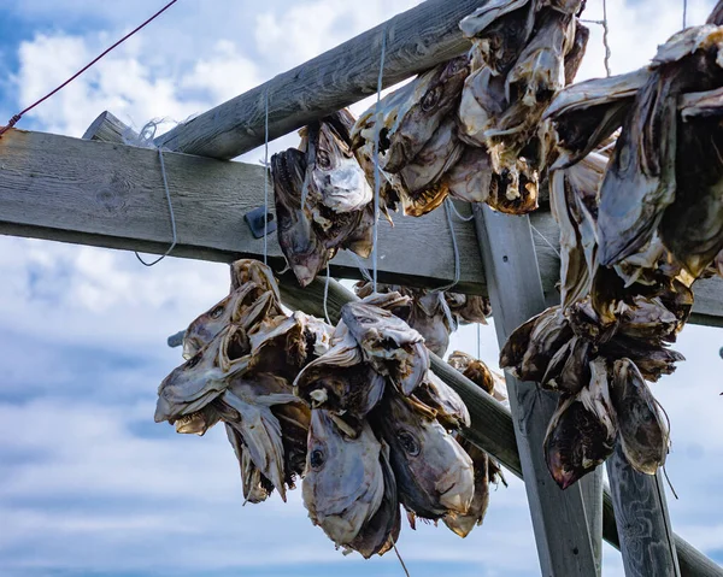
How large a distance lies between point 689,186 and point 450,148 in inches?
29.0

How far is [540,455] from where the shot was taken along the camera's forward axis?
288cm

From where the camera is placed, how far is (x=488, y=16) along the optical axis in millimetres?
1836

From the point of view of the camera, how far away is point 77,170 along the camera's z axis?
274cm

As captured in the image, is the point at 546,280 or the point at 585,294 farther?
the point at 546,280

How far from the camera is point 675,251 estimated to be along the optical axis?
4.67 feet

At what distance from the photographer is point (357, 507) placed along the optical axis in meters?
1.95

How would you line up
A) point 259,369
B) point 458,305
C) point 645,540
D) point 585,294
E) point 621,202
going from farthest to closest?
point 458,305 > point 645,540 > point 259,369 > point 585,294 > point 621,202

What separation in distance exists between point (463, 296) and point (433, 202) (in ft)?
4.47

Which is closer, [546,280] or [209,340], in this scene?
[209,340]

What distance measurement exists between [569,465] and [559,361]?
209mm

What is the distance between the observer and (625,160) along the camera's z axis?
1.42 metres

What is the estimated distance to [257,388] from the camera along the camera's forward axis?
2367 millimetres

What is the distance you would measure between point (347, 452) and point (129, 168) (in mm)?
1121

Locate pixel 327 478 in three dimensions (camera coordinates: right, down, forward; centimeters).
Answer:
(-6, 32, 198)

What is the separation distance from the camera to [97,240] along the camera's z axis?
2738mm

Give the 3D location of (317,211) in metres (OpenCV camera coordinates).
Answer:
(-0.09, -0.16, 2.41)

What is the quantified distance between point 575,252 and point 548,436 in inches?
30.9

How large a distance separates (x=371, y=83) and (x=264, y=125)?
39cm

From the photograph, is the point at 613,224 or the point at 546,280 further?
the point at 546,280

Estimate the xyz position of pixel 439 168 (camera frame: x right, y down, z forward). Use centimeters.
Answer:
(14, -21, 211)

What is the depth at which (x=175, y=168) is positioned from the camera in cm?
286

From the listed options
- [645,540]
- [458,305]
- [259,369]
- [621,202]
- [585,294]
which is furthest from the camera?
[458,305]
